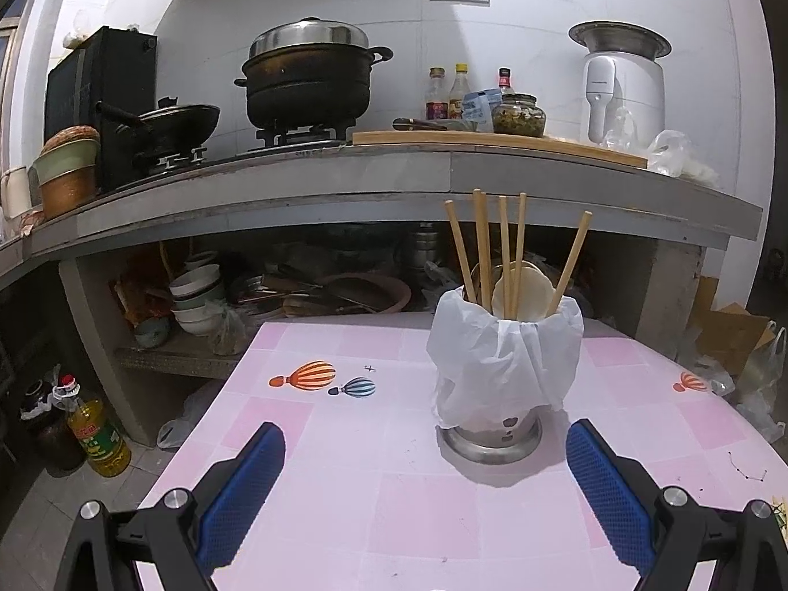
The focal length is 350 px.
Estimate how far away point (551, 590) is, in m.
0.218
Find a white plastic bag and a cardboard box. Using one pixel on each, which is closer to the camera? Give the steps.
White plastic bag: pixel (499, 368), depth: about 26.9 cm
Cardboard box: pixel (728, 348), depth: about 82.3 cm
Comparison: 26.9 < 82.3
Answer: white plastic bag
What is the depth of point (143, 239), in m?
0.520
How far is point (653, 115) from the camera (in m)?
0.600
